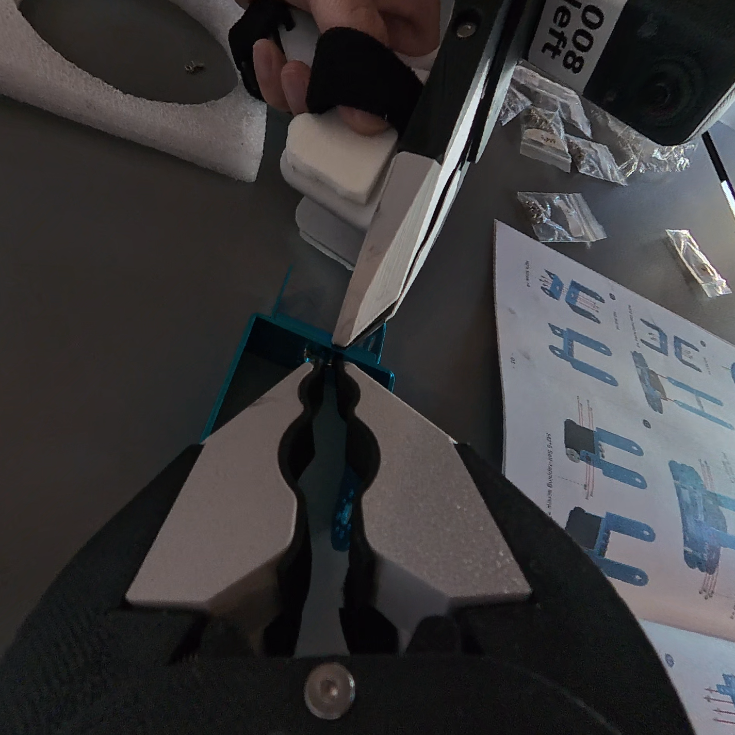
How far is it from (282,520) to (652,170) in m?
0.466

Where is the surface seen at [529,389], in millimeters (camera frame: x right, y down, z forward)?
(77, 13, 207)

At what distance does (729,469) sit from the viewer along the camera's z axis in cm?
24.4

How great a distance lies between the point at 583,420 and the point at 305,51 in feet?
0.677

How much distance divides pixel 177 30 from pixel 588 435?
0.949 feet

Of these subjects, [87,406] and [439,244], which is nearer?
[87,406]

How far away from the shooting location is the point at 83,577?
0.061 meters

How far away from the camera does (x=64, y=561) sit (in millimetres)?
107

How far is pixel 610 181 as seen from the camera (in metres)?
0.360

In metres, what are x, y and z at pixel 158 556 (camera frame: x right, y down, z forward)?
(-0.036, 0.033, 0.065)

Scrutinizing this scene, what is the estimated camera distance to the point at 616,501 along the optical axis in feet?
0.638

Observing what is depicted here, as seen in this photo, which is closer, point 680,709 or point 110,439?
point 680,709

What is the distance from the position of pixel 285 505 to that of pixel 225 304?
0.110 m

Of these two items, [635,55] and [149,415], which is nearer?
[149,415]

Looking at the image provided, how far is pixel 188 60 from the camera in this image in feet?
0.705

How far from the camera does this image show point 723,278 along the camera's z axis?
376mm

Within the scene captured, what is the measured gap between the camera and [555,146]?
328 millimetres
